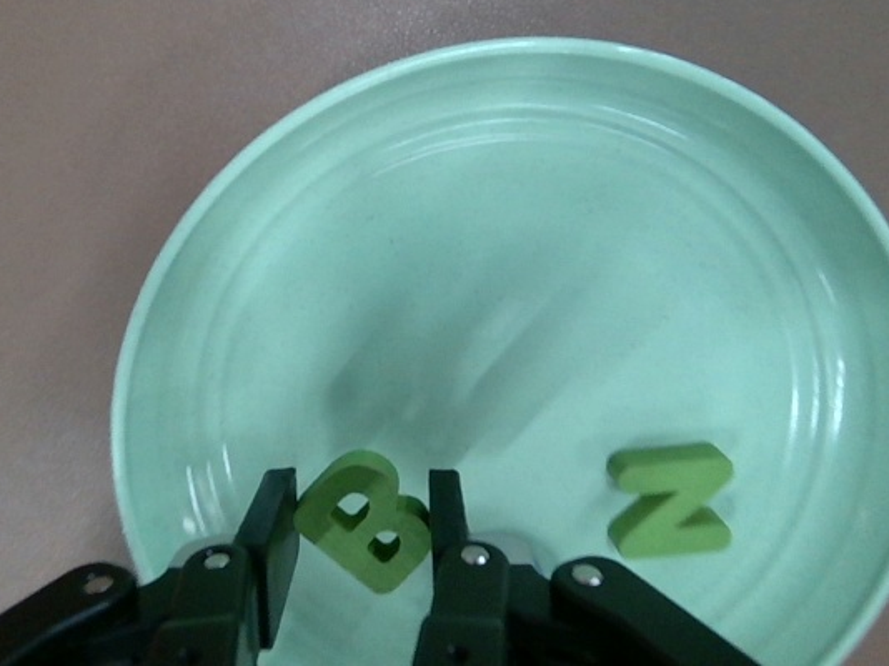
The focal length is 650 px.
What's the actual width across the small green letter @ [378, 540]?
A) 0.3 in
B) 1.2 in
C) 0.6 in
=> B
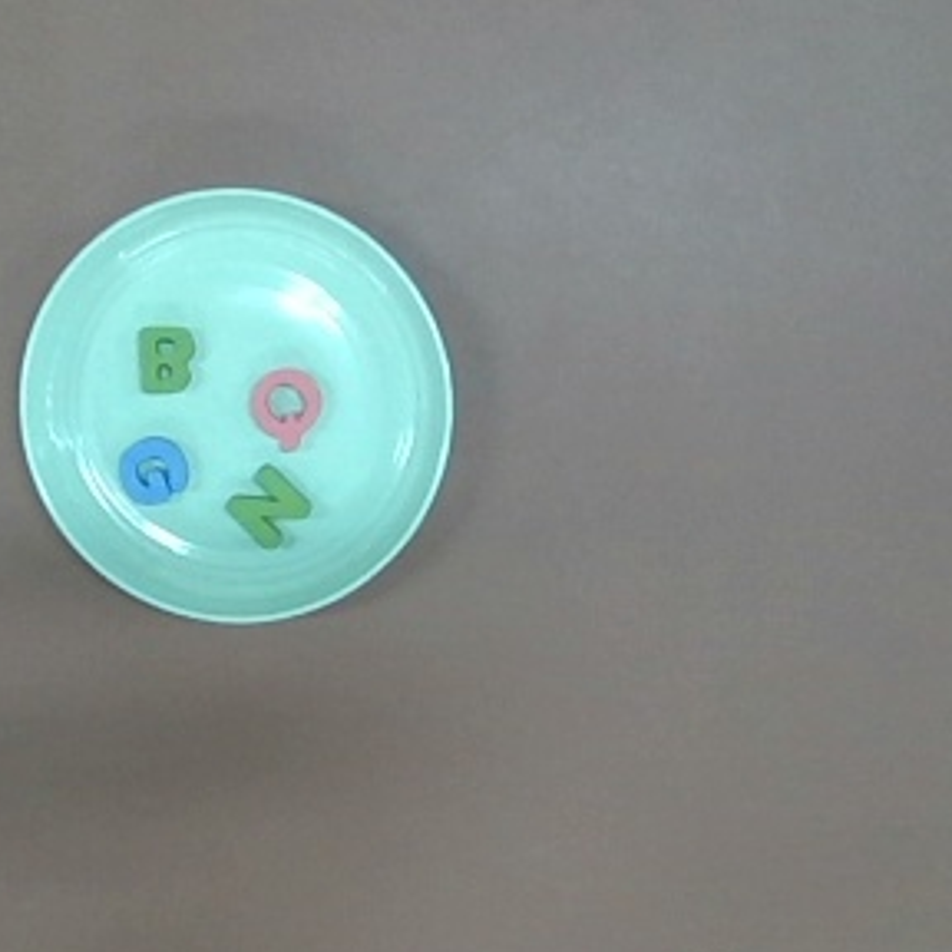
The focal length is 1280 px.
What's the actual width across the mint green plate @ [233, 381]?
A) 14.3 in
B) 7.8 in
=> B
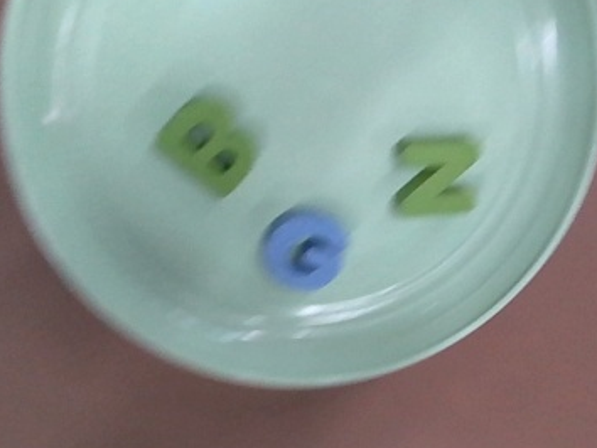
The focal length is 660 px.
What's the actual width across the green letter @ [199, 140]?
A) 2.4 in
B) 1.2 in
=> B
